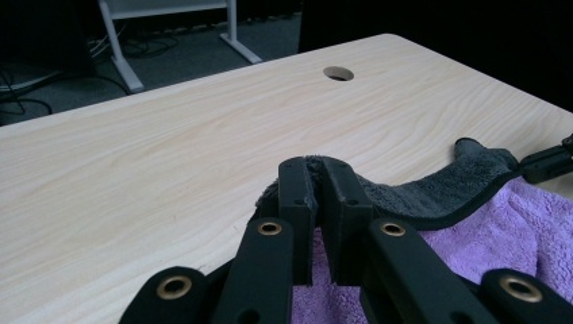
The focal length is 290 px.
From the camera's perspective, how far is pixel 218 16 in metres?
2.38

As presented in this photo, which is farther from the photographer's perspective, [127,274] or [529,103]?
[529,103]

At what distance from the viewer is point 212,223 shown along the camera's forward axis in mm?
250

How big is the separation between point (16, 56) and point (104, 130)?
5.383 feet

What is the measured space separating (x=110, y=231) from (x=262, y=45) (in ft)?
7.20

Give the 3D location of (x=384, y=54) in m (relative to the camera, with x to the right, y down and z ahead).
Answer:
(0.182, -0.201, 0.545)

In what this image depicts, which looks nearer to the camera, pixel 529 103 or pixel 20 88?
pixel 529 103

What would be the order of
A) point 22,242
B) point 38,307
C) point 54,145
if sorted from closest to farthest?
1. point 38,307
2. point 22,242
3. point 54,145

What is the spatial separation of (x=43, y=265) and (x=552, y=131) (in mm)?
596

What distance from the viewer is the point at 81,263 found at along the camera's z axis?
21.4 centimetres

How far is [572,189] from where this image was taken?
0.33 metres

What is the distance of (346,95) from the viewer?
42.6 cm

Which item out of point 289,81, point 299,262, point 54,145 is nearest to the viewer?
point 299,262

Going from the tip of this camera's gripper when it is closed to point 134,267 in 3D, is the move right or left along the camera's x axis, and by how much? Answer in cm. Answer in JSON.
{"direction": "left", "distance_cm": 12.2}

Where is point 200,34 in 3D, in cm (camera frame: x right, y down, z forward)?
(-65.8, -98.0, 223.6)

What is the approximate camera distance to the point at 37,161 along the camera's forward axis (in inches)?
11.03

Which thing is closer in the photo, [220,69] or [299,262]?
[299,262]

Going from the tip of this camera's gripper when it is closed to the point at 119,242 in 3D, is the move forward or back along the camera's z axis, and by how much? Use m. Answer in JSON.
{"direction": "forward", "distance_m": 0.115}

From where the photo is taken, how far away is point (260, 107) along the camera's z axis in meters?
0.38

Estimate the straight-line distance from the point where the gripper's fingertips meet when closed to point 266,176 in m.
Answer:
0.18

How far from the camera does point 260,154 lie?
1.041ft

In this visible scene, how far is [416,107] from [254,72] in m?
0.24

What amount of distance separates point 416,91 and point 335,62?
0.14 m

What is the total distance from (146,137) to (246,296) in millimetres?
308

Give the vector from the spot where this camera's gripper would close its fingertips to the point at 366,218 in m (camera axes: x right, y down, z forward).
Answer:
(0.011, 0.007, -0.037)

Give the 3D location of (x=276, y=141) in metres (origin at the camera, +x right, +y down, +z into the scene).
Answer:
(-0.012, -0.024, 0.336)

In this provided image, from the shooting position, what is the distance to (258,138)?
337 mm
